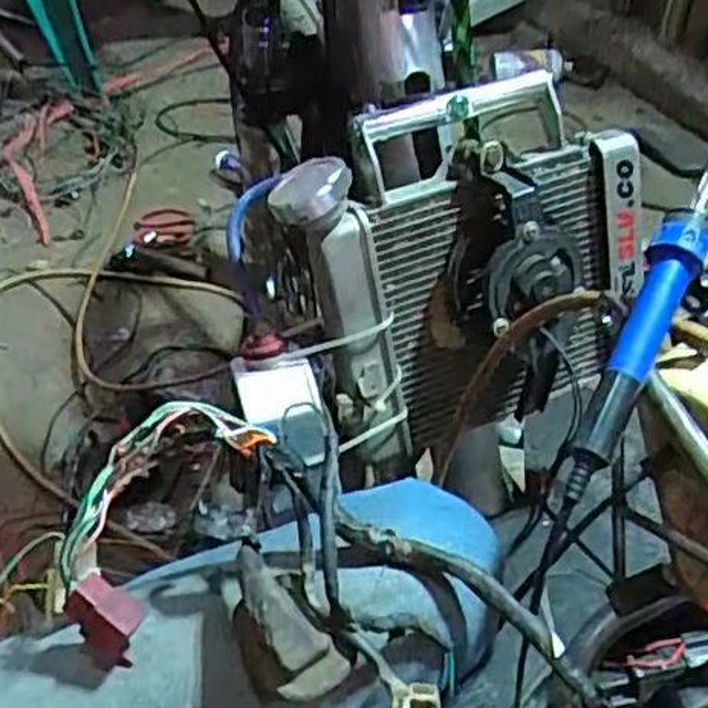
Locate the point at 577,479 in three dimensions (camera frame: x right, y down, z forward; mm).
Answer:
(95, 54, 365)

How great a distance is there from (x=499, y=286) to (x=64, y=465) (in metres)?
0.72

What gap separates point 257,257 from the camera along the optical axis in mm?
925

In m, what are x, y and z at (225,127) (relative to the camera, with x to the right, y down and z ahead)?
(-0.241, -0.426, 1.635)

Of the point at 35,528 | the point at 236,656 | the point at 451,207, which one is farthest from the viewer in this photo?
the point at 35,528

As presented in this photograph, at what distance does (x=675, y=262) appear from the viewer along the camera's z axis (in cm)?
39.1

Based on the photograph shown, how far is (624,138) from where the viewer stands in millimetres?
567

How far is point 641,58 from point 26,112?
116.7 cm

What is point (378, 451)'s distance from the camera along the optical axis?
0.58 meters

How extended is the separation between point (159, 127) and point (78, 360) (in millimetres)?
626

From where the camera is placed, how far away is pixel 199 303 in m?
1.28

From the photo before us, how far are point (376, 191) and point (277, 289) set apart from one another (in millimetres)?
446

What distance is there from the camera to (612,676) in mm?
611

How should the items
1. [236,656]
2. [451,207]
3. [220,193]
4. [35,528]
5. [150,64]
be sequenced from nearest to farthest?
[236,656], [451,207], [35,528], [220,193], [150,64]

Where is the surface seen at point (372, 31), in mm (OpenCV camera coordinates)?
(12, -216, 577)

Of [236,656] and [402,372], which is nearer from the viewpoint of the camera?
[236,656]

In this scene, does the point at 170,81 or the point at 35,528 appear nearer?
the point at 35,528

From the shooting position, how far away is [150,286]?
4.348ft

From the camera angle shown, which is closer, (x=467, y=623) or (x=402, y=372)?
(x=467, y=623)

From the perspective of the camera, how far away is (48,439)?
44.43 inches

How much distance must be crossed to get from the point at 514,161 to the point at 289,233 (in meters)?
0.38

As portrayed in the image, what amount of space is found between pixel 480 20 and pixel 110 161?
758mm

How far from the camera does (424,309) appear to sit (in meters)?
0.57
